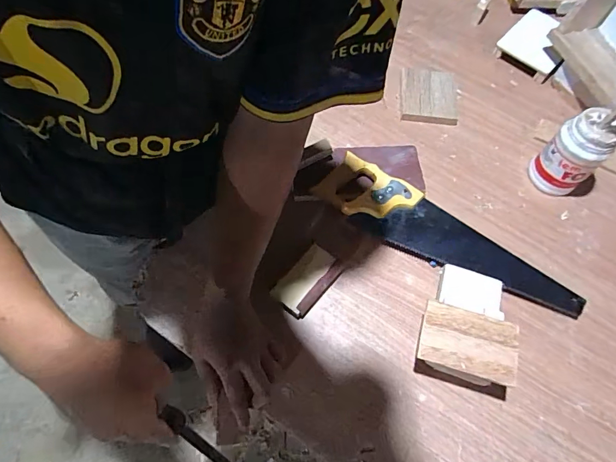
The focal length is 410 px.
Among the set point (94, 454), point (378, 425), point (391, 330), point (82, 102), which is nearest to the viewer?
point (82, 102)

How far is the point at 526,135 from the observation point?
0.715 metres

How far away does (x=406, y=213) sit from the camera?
61.6 centimetres

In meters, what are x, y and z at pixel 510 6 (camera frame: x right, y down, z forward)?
(0.424, -0.470, 0.864)

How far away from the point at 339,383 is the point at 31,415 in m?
1.062

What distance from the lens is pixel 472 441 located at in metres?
0.508

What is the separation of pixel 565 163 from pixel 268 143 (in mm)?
462

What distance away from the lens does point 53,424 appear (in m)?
1.143

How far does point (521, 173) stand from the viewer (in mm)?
682

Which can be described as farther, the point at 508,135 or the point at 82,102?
the point at 508,135

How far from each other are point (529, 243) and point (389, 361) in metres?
0.288

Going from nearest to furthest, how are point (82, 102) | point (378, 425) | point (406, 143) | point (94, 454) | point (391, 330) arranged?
1. point (82, 102)
2. point (378, 425)
3. point (391, 330)
4. point (406, 143)
5. point (94, 454)

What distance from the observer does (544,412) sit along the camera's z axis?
1.731 ft

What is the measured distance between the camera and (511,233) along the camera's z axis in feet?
2.084

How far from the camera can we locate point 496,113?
74.4 cm

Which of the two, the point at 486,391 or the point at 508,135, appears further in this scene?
the point at 508,135

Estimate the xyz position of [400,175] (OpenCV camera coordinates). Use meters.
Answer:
(0.143, -0.087, 0.643)

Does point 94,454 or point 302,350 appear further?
point 94,454

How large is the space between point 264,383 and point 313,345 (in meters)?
0.094

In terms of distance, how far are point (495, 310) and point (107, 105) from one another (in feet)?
1.615

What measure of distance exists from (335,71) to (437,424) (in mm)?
433

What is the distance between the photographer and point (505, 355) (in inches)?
19.78

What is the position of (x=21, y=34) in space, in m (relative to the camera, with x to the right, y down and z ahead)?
(-0.171, -0.118, 0.247)
